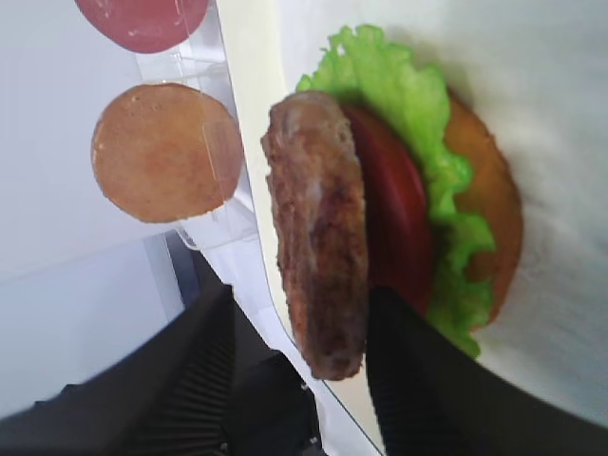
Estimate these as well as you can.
What's the camera depth reading for point (368, 30) in centimetres? Round it.
=> ~13 centimetres.
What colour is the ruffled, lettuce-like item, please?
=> The ruffled, lettuce-like item is green.
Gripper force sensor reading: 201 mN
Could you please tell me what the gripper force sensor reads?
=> The gripper force sensor reads 201 mN.
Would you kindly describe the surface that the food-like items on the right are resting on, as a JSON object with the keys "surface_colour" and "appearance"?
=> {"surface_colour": "white", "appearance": "plain and pale"}
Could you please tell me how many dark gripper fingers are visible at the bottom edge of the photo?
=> Two fingers
